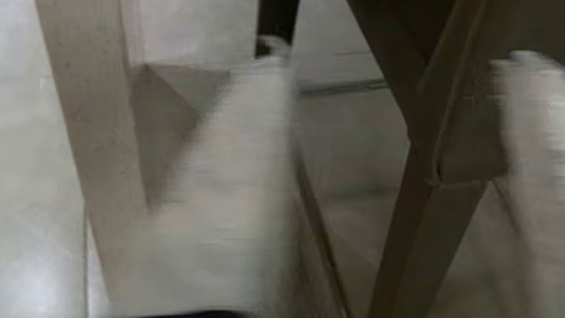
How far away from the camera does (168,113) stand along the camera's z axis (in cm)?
114.1

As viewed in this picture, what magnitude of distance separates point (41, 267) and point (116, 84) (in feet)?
2.04

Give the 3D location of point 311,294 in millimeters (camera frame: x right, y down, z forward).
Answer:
(40, 179, 950)

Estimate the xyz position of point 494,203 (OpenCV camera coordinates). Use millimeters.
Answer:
(326, 68, 1066)

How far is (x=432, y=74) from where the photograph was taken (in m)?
0.38

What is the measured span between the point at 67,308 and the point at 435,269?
1.911 feet

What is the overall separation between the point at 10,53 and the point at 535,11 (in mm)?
1065

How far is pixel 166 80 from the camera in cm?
118.6

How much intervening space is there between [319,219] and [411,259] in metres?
0.55

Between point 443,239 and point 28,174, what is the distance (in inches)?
29.68

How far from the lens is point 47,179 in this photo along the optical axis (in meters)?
1.04

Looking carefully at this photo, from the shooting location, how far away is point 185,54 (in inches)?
48.23

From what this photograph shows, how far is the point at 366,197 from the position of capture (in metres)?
1.05

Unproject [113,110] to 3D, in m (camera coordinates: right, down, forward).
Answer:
(-0.097, -0.029, 0.416)

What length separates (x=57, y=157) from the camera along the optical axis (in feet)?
3.52

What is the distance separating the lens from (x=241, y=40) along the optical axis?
126.3 cm

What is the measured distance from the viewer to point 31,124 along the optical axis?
1.11m
